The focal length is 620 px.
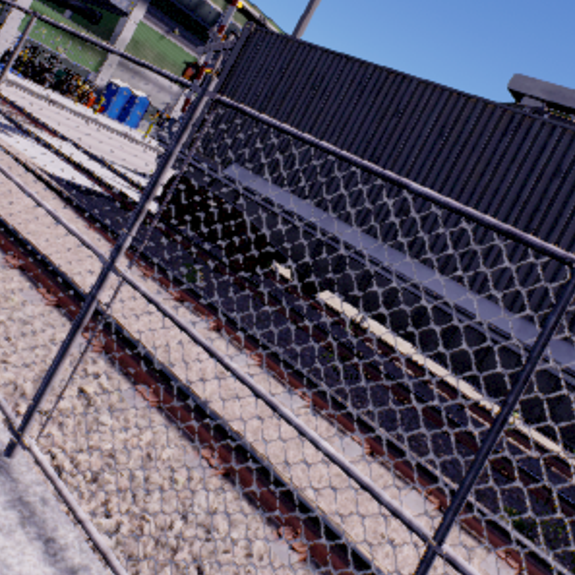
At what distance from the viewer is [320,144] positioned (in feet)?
8.77

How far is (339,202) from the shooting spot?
912 cm

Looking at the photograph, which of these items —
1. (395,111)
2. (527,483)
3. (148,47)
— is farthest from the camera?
(148,47)

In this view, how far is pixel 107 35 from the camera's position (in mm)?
47638

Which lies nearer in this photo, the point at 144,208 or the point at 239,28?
the point at 144,208

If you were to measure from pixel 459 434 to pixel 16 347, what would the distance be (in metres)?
5.36

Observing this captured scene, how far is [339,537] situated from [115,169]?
13.5 metres

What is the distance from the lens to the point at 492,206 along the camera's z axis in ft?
25.4

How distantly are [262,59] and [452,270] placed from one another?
5.23 metres

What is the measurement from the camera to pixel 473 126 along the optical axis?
26.4 ft

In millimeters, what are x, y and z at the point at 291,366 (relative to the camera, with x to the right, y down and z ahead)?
(56, 752, 6505)

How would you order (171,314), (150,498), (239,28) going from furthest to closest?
(239,28)
(150,498)
(171,314)

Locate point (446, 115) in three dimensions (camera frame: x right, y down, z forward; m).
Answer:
(2.24, -2.44, 8.33)

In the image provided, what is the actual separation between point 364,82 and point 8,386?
700 centimetres

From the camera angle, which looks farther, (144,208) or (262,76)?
(262,76)

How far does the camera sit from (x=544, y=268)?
7.31m

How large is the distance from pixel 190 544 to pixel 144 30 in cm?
5081

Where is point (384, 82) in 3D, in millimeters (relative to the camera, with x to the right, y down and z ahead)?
(1482, -3142, 8982)

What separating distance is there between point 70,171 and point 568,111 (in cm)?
2044

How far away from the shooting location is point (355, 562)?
3.66 m

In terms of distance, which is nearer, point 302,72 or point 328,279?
point 328,279

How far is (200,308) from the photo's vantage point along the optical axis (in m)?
7.27

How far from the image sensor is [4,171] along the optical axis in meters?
4.09
